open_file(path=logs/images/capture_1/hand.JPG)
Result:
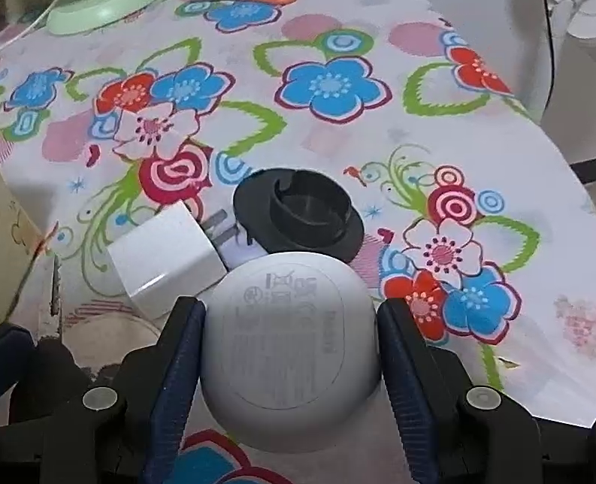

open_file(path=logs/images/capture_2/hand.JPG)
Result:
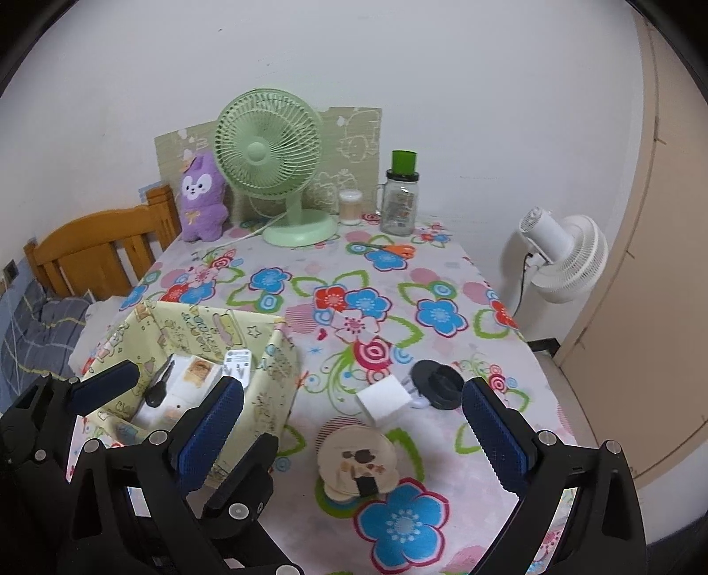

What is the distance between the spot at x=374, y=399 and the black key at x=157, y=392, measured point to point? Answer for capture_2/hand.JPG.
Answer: 26.2 cm
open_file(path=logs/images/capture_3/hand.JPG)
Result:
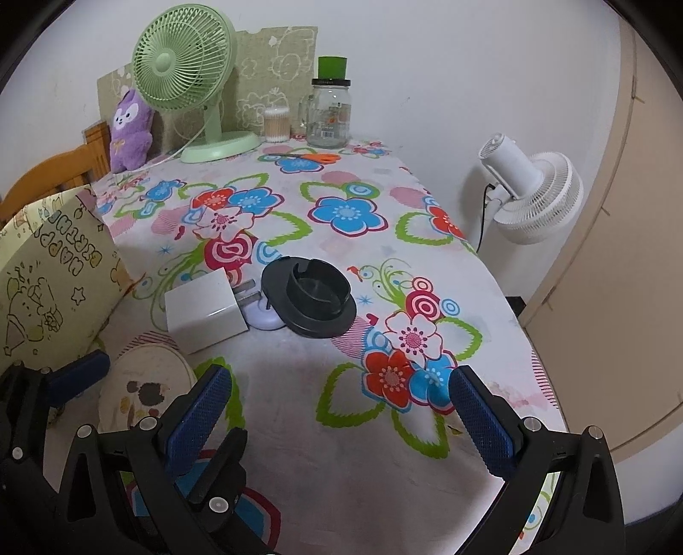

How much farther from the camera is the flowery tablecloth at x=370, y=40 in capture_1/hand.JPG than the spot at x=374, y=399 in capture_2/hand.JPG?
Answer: 9.4 cm
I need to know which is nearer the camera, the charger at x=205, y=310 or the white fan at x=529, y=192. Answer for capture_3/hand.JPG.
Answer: the charger
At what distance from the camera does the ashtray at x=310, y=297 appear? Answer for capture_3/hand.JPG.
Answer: 14.7 cm
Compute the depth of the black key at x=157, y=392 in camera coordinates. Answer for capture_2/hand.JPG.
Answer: 25.9 cm
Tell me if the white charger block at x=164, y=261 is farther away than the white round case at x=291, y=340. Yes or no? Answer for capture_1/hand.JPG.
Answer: yes
